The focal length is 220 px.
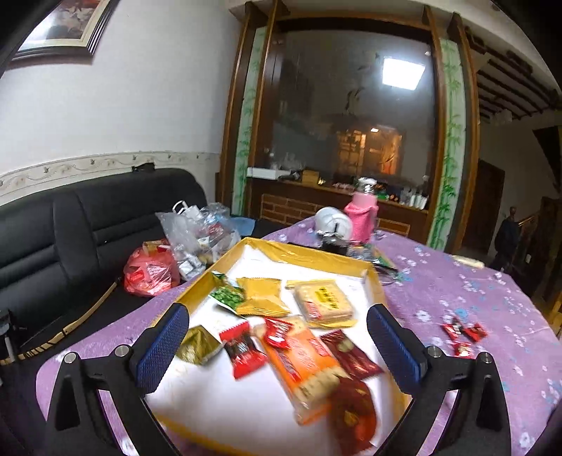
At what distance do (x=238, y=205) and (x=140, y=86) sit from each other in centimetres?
121.4

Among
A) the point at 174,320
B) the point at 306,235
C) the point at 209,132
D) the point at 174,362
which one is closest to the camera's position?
the point at 174,320

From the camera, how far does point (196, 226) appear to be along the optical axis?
3.431 ft

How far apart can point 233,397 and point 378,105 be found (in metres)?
1.577

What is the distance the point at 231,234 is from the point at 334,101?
112.8 centimetres

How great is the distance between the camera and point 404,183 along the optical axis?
121.2cm

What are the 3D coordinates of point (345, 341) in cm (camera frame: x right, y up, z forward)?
(7.7, -11.3, 21.7)

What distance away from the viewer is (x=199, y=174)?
1628mm

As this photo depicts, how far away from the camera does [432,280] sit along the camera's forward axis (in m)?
0.407

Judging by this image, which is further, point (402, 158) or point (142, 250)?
point (402, 158)

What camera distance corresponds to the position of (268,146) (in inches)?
59.52

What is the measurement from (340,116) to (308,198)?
24.74 inches

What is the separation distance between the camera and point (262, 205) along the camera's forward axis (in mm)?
1489

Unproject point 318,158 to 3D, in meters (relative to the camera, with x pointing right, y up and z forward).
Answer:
(0.285, 0.586, 1.420)

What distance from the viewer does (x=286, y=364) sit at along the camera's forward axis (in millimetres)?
175

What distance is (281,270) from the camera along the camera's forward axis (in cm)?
36.6

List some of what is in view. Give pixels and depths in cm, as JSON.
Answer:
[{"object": "orange cracker pack", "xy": [301, 361], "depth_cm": 17.9}, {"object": "gold-rimmed tray", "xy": [378, 286], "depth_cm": 28.4}]

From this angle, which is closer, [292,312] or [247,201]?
[292,312]
